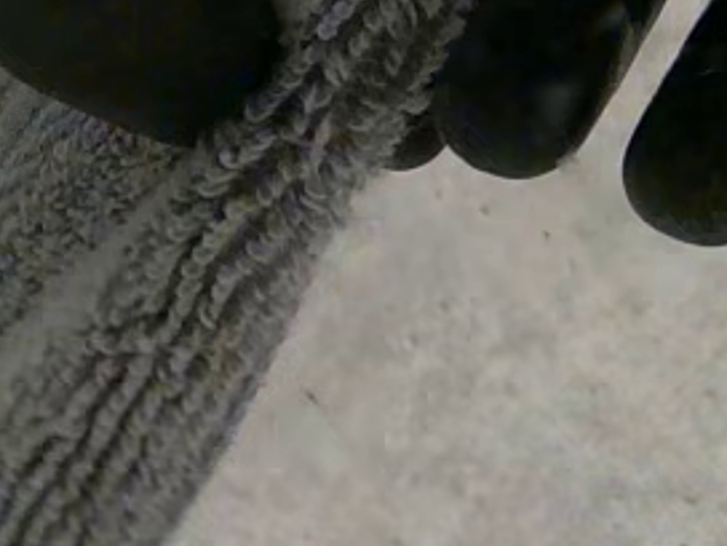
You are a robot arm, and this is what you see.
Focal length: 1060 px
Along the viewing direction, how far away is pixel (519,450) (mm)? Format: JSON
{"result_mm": 626}
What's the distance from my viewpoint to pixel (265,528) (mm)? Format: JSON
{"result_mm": 684}
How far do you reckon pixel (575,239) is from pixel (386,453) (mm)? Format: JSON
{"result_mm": 176}
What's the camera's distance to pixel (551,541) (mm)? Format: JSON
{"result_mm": 619}
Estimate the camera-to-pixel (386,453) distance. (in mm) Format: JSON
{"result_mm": 655}
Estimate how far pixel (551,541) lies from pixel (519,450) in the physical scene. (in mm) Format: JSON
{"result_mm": 55}
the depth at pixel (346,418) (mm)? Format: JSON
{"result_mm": 665}
